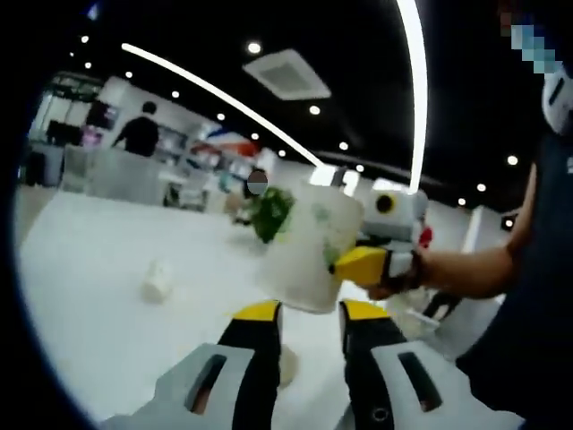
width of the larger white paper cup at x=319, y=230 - 0.05 meters
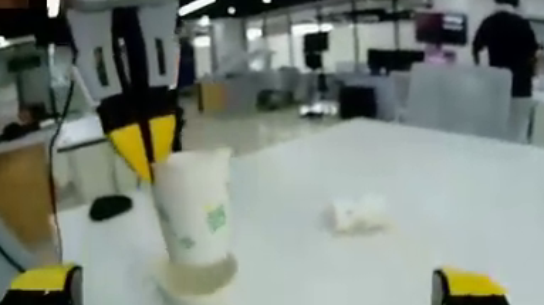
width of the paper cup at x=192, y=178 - 0.05 meters
